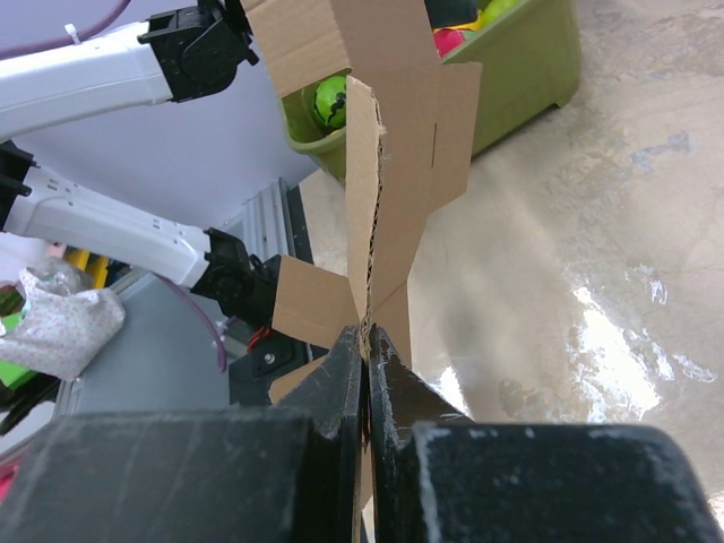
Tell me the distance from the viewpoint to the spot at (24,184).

around 16.3 inches

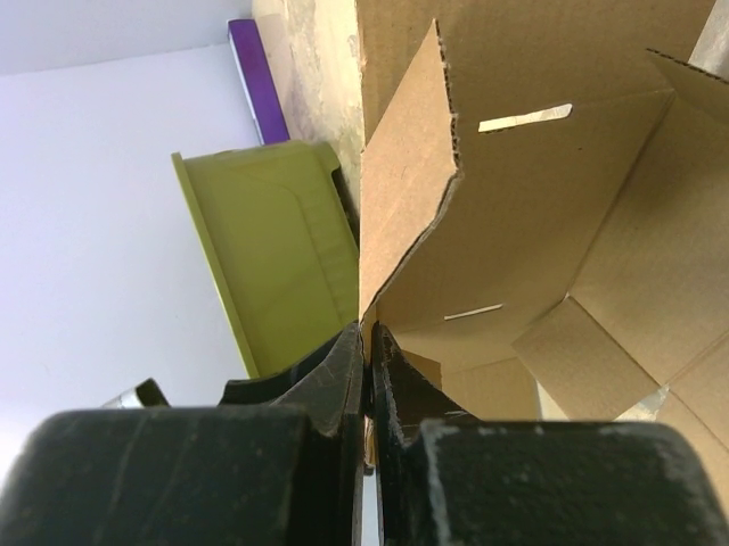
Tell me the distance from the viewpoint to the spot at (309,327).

around 18.1 inches

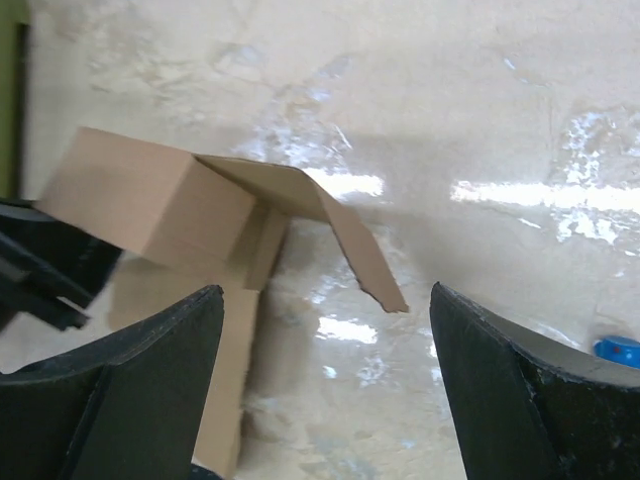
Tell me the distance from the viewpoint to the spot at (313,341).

around 11.6 inches

